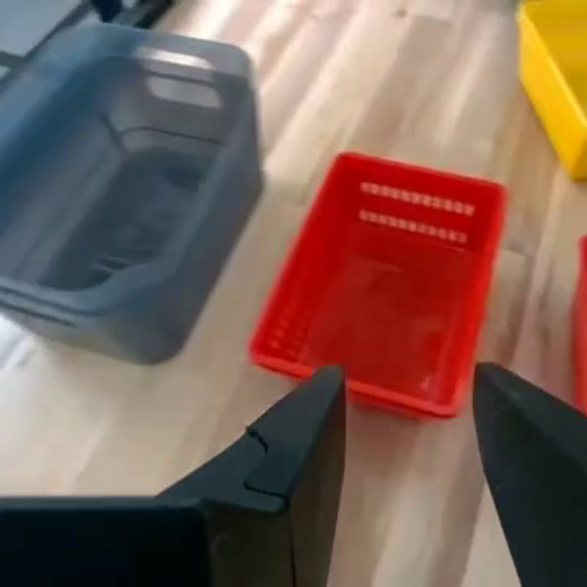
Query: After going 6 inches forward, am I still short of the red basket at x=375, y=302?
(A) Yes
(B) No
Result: (A)
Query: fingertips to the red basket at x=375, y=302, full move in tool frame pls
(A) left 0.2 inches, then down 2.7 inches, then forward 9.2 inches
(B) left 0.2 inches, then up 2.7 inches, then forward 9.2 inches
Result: (A)
